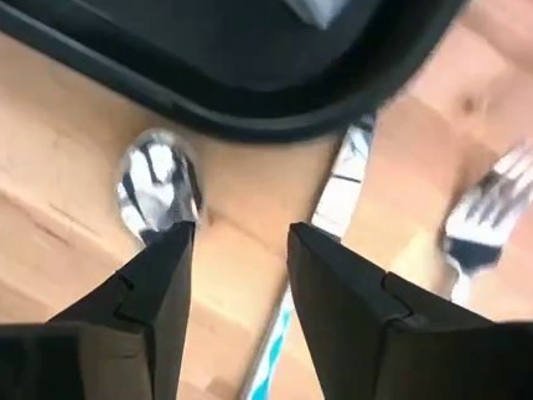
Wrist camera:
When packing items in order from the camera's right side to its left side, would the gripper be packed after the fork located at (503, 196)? yes
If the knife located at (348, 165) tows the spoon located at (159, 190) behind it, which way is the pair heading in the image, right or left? right
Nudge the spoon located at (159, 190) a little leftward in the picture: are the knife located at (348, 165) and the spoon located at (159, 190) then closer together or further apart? further apart
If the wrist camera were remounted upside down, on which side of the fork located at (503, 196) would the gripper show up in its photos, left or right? right
